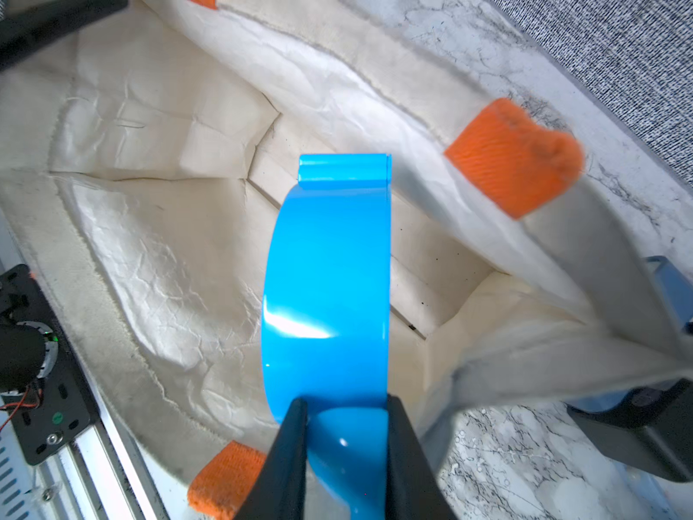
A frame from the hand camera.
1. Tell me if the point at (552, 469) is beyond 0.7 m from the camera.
no
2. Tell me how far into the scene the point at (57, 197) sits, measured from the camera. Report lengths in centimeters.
Its depth is about 17.6 cm.
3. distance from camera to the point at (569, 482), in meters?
Maybe 0.310 m.
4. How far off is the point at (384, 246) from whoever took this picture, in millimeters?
That's 85 mm.
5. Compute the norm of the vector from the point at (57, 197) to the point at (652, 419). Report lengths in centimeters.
Estimated: 44.9 cm.
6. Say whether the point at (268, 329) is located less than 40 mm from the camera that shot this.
no
